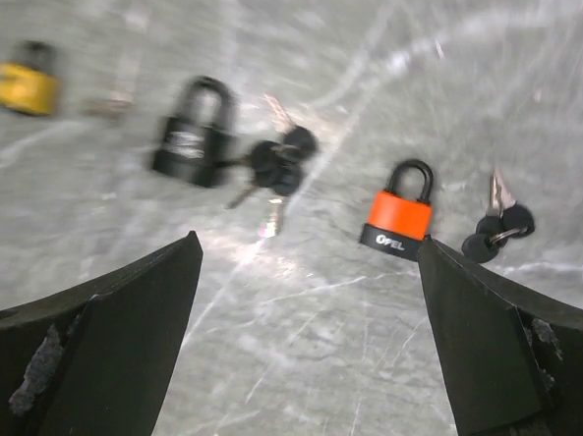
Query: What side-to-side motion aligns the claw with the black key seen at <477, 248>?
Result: 11.8 centimeters right
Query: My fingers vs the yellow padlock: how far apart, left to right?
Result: 25.7 centimeters left
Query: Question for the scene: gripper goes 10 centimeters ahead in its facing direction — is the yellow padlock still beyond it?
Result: yes
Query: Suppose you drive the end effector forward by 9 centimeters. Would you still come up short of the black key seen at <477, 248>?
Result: no
